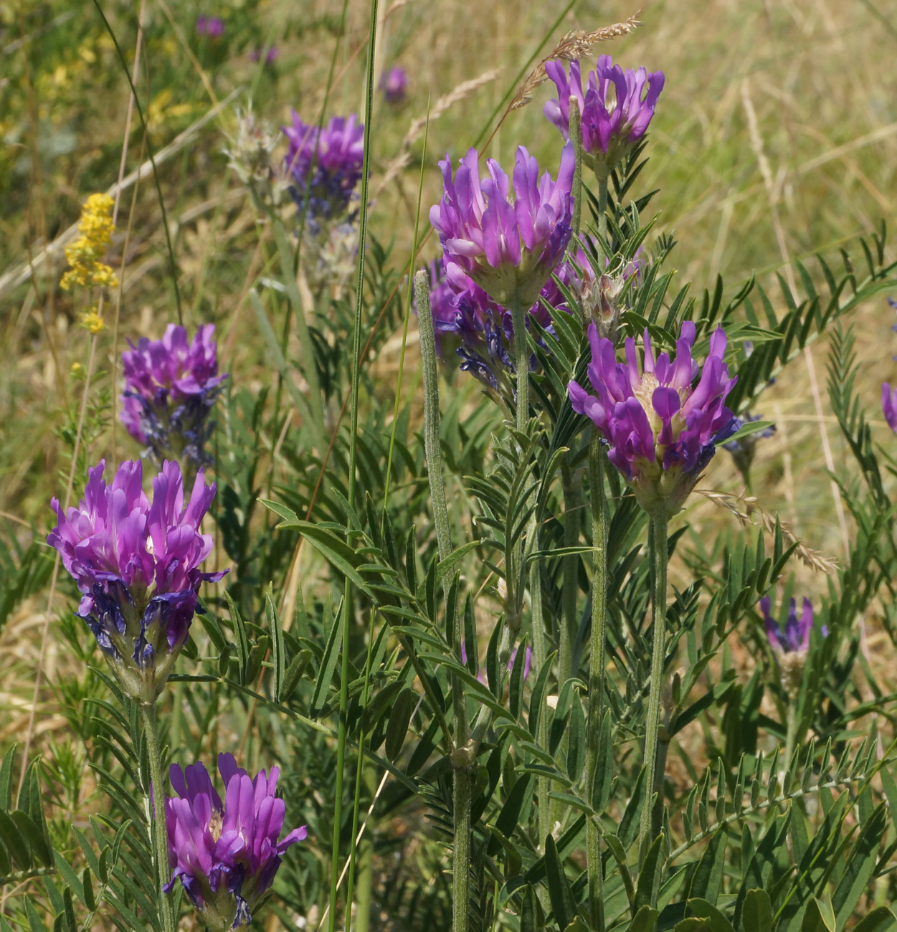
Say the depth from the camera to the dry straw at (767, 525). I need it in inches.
13.5

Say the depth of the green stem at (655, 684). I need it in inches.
12.8

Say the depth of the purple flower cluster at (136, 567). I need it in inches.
13.5

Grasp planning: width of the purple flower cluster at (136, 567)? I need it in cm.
3.2

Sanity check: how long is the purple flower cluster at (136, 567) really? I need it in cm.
5.0

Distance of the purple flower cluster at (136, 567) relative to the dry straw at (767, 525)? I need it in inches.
5.2

